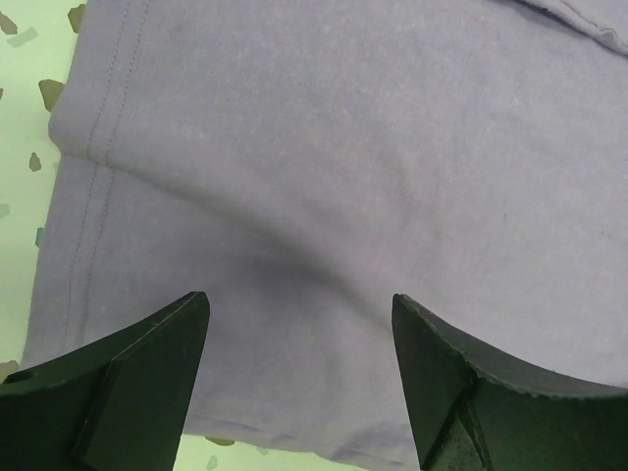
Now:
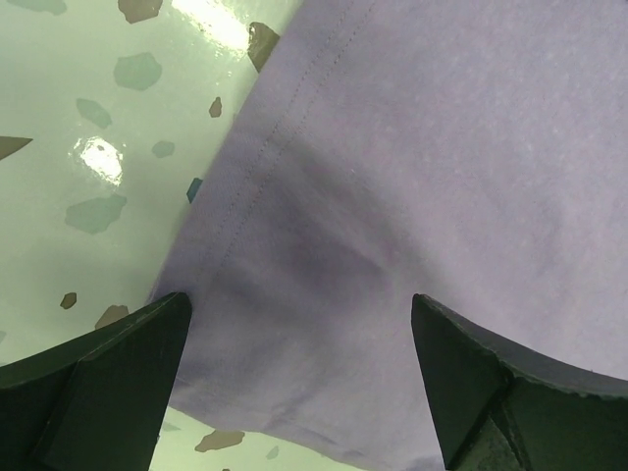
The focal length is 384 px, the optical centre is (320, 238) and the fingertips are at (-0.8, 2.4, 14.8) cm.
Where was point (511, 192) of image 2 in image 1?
[347, 157]
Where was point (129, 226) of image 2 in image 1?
out of view
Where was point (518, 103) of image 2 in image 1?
[315, 77]
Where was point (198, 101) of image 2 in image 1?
[16, 161]
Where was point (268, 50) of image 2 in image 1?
[58, 96]
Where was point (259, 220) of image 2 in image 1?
[113, 231]
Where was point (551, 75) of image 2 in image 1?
[337, 44]
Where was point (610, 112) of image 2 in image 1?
[411, 60]
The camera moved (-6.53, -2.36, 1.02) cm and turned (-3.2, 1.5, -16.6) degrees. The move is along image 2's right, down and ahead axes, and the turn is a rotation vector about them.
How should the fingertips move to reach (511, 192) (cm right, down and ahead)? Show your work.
In image 1: (347, 157)
Lens distortion: small
Corrected for the turn = (347, 157) rotated by (3.2, -1.5, 16.6) degrees = (363, 145)
Disparity in x = 363 − 511 = -148 px
Pixels from centre = 363 − 320 = 43 px
Depth = (focal length × move right − pixels from centre × move ahead) ÷ disparity = (384 × (-6.53) − 43 × 1.02) ÷ (-148) = (-2507.52 − 43.86) ÷ (-148) = -2551.38 ÷ (-148) = 17.2 cm
Right of the camera ≈ 8.7 cm
Down from the camera ≈ -2.1 cm
Offset = (right, down, depth) − fingertips = (8.7, -2.1, 17.2) − (-0.8, 2.4, 14.8) = (9.5, -4.5, 2.4) cm
Between the fingers? no
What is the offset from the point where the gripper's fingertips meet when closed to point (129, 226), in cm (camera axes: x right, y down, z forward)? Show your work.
In image 1: out of view, so can't triangulate
Depth ≈ 13.9 cm
Right of the camera = (x − centre x) × depth ÷ focal length = (129 − 320) × 13.9 ÷ 384 = -6.9 cm
Down from the camera = (y − centre y) × depth ÷ focal length = (226 − 238) × 13.9 ÷ 384 = -0.4 cm
Offset = (right, down, depth) − fingertips = (-6.9, -0.4, 13.9) − (-0.8, 2.4, 14.8) = (-6.1, -2.8, -0.9) cm
Between the fingers? no
